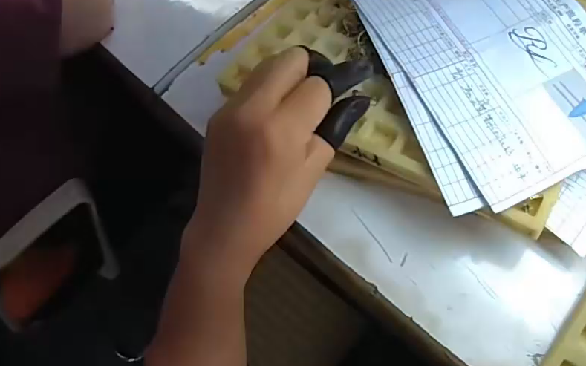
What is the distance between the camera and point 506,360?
247 mm

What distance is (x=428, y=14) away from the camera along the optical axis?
30.8 cm

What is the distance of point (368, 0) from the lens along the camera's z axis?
0.324 meters

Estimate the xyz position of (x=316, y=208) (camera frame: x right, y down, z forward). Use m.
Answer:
(0.017, 0.018, 0.334)

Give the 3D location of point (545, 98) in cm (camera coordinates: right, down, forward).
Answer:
(16.1, -5.9, 26.2)

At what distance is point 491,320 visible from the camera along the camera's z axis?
261 millimetres

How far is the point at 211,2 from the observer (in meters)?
0.770

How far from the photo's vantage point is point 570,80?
26.0 cm

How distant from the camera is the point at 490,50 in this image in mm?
286

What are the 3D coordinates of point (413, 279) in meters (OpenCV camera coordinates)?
(0.078, 0.063, 0.287)

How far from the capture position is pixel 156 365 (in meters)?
0.318

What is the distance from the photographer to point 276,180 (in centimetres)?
23.8
